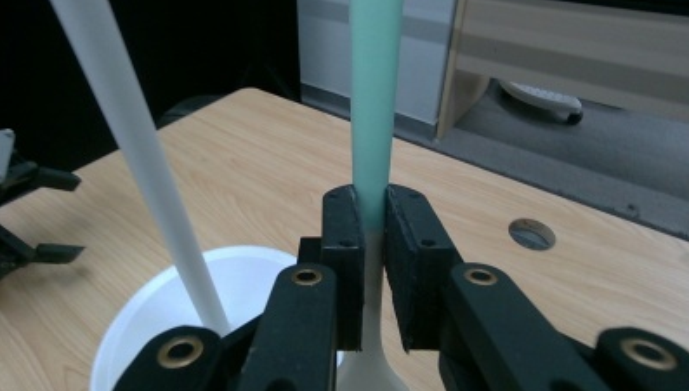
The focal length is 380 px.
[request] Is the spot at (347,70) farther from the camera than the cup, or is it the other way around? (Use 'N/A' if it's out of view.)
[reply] N/A
[request] Can you see a teal handle?
[reply] Yep.
[request] How far into the scene is the spot at (518,99), counting from the camera?
[reply] About 71 inches.
